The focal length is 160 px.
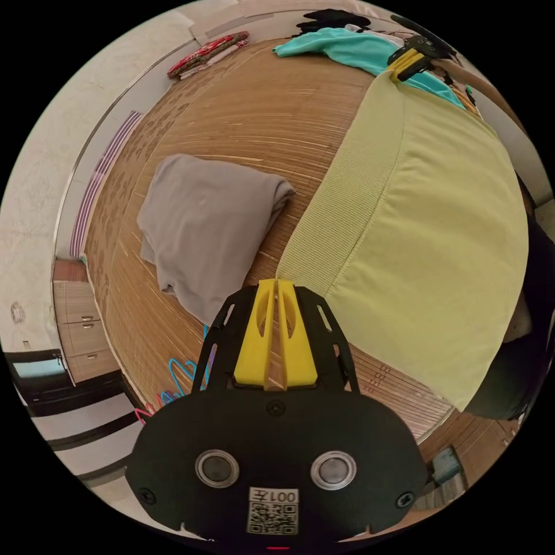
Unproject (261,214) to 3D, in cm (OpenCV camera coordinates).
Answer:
(-2.2, -8.0, 18.1)

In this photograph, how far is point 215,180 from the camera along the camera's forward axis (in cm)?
20.3

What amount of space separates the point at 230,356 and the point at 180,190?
0.978 feet

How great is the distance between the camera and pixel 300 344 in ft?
0.247

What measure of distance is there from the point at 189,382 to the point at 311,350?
32.9cm

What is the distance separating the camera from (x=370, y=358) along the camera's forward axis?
17.0 cm

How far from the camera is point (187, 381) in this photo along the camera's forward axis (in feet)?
0.875

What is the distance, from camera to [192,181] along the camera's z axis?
22.1 cm

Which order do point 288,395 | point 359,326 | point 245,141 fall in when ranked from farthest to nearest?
point 245,141, point 359,326, point 288,395

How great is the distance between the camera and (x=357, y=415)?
0.041 metres

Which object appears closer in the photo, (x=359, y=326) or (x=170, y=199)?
(x=359, y=326)

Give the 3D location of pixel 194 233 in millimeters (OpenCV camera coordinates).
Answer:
(-124, -70, 209)

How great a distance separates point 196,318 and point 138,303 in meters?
0.245

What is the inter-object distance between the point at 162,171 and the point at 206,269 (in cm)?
28.7

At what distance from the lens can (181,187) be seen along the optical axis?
0.230 metres

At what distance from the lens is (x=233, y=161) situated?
0.798 feet

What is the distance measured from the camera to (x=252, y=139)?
23.3 centimetres

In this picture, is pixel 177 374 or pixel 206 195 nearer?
pixel 206 195

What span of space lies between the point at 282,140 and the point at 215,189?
14.5cm

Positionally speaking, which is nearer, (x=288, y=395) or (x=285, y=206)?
(x=288, y=395)

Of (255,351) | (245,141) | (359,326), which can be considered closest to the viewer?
(255,351)

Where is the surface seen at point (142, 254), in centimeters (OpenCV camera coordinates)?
(-33.5, -6.6, 30.8)

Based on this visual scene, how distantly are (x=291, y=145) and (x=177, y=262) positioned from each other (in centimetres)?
25.7
